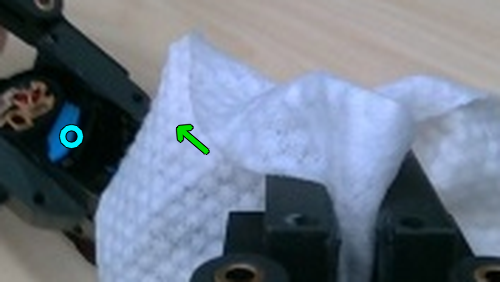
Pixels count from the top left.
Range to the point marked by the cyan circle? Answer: 16.5 cm.
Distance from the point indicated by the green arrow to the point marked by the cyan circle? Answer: 7.2 cm.
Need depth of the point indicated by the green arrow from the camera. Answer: 10.3 cm.
